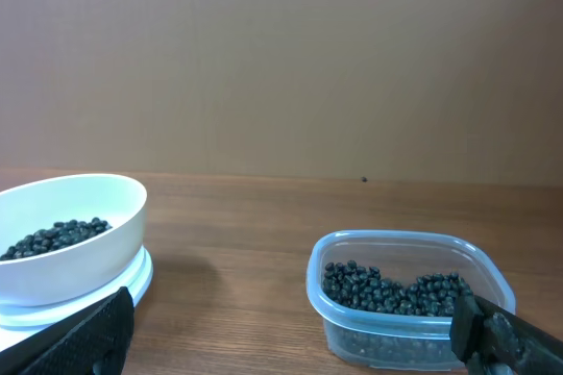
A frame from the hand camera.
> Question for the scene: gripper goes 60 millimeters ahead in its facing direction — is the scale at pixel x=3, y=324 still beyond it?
Yes
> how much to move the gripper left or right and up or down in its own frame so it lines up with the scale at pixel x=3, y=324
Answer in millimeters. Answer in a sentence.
In the gripper's frame, pointing the fingers straight at the scale at pixel x=3, y=324 calls for a shift of 251 millimeters left and 153 millimeters down.
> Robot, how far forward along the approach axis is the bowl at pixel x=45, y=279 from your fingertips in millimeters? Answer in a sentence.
The fingertips would draw level with the bowl at pixel x=45, y=279 after a forward move of 137 millimeters.
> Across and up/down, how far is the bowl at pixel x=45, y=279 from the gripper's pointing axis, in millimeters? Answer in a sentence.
In the gripper frame, pointing the fingers straight at the bowl at pixel x=45, y=279 calls for a shift of 201 millimeters left and 106 millimeters down.
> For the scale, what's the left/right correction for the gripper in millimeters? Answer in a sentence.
The lateral shift required before the jaws line up with the scale is 251 millimeters left.
